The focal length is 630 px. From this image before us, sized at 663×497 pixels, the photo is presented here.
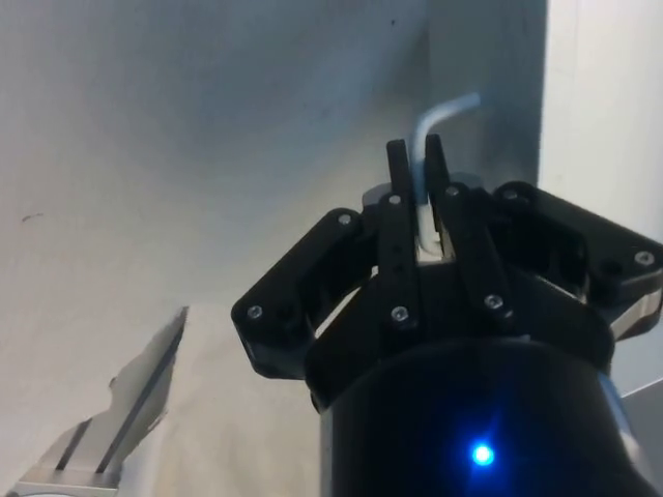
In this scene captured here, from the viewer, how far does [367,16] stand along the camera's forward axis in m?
0.498

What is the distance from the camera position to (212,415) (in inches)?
26.29

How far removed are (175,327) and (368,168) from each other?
23.3 cm

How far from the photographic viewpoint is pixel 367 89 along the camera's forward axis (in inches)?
20.90

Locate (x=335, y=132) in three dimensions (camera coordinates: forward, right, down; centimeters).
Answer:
(54.2, 0.1, -11.0)

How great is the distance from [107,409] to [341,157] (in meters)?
0.329

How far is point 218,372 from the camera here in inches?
25.06

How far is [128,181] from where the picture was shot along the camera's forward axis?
50.1 cm

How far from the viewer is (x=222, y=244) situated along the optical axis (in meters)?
0.562

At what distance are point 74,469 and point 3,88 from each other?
1.287ft

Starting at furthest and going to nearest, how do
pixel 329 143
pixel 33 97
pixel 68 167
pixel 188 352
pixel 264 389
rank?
pixel 264 389 → pixel 188 352 → pixel 329 143 → pixel 68 167 → pixel 33 97

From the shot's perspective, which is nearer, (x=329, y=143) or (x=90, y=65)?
(x=90, y=65)

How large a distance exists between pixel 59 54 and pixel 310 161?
0.210m

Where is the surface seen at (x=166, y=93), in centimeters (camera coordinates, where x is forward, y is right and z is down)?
(47.5, -12.5, -12.4)

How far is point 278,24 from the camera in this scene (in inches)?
18.79

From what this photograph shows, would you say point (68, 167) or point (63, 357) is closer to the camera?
point (68, 167)

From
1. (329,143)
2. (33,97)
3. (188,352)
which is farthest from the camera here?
(188,352)

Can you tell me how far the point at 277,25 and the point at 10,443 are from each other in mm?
447

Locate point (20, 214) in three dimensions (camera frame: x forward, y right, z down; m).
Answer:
(0.484, -0.238, -0.034)

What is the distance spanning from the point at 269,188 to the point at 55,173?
0.556 ft

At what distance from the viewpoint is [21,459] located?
0.596 meters

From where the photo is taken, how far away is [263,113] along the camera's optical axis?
1.674 ft
